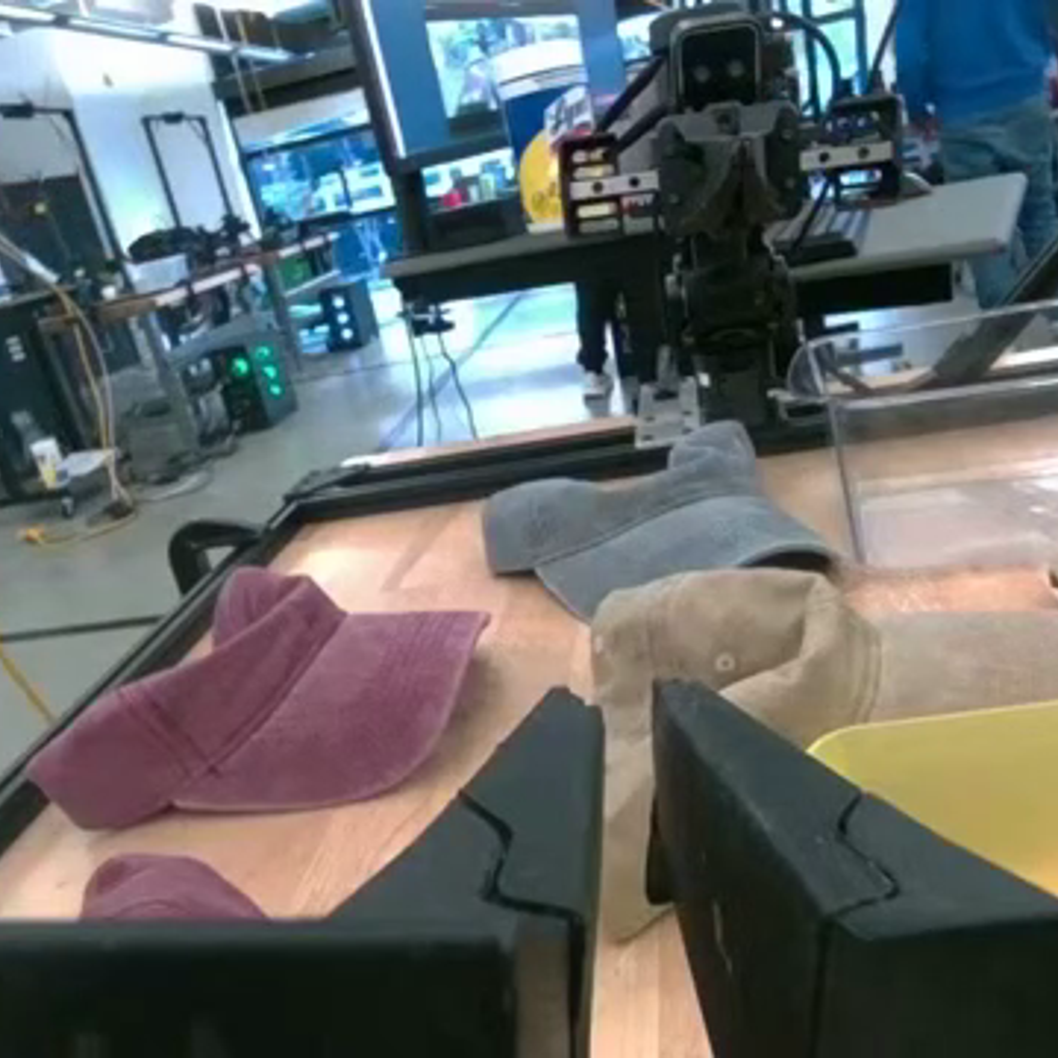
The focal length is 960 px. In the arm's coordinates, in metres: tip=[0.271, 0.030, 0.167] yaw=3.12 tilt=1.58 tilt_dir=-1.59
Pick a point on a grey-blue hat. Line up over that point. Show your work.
Grey-blue hat: at (692, 518)
Where the gripper would land: below the image
Offset right in the image ~ 0.054 m
Offset up in the image ~ 0.405 m
Image right, in the arm's axes = (cos(yaw), sin(yaw)) = (cos(3.12), sin(3.12)) = (-1.000, 0.022)
Image up, in the arm's axes = (-sin(yaw), cos(yaw)) = (-0.022, -1.000)
Move = offset right * image right + offset up * image up = 0.054 * (-1.000, 0.022) + 0.405 * (-0.022, -1.000) = (-0.063, -0.404) m
Goal = tip + move = (0.271, 0.030) + (-0.063, -0.404) = (0.208, -0.374) m
Distance to move = sqrt((-0.063)**2 + (-0.404)**2) = 0.409 m
Lined up to begin with (within 0.02 m)? 0.409 >= 0.02, so no
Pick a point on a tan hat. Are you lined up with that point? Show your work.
Tan hat: at (759, 633)
Where the gripper would land: below the image
Offset right in the image ~ 0.059 m
Offset up in the image ~ 0.253 m
Image right, in the arm's axes = (cos(yaw), sin(yaw)) = (cos(3.12), sin(3.12)) = (-1.000, 0.022)
Image up, in the arm's axes = (-sin(yaw), cos(yaw)) = (-0.022, -1.000)
Move = offset right * image right + offset up * image up = 0.059 * (-1.000, 0.022) + 0.253 * (-0.022, -1.000) = (-0.065, -0.252) m
Goal = tip + move = (0.271, 0.030) + (-0.065, -0.252) = (0.206, -0.222) m
Distance to move = sqrt((-0.065)**2 + (-0.252)**2) = 0.260 m
Lined up (within 0.02 m)? 0.260 >= 0.02, so no
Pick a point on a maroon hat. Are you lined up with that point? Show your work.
Maroon hat: at (295, 721)
Where the gripper would land: below the image
Offset right in the image ~ -0.151 m
Offset up in the image ~ 0.288 m
Image right, in the arm's axes = (cos(yaw), sin(yaw)) = (cos(3.12), sin(3.12)) = (-1.000, 0.022)
Image up, in the arm's axes = (-sin(yaw), cos(yaw)) = (-0.022, -1.000)
Move = offset right * image right + offset up * image up = -0.151 * (-1.000, 0.022) + 0.288 * (-0.022, -1.000) = (0.145, -0.291) m
Goal = tip + move = (0.271, 0.030) + (0.145, -0.291) = (0.416, -0.261) m
Distance to move = sqrt(0.145**2 + (-0.291)**2) = 0.325 m
Lined up (within 0.02 m)? 0.325 >= 0.02, so no
